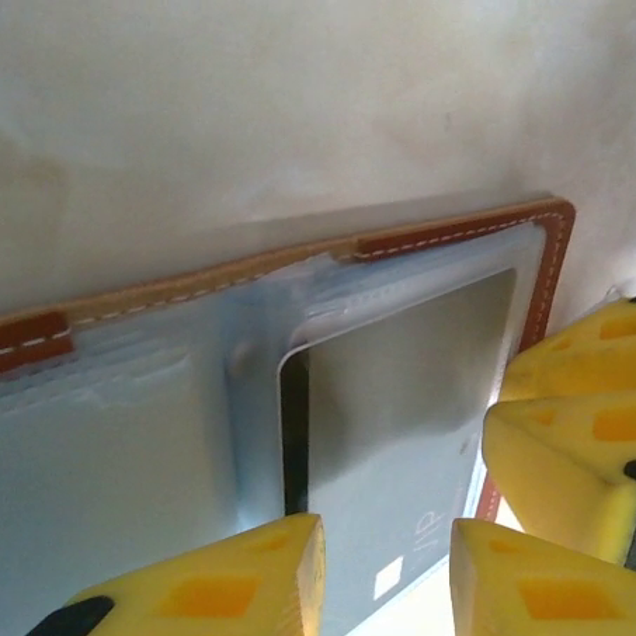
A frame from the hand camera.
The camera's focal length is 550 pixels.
Side offset from my fingertips to the card holder seen at (319, 378)?
0.4in to the left
In the tool frame, what's the up-or-down component of the offset to the card holder seen at (319, 378) from the tool axis?
1.2in up
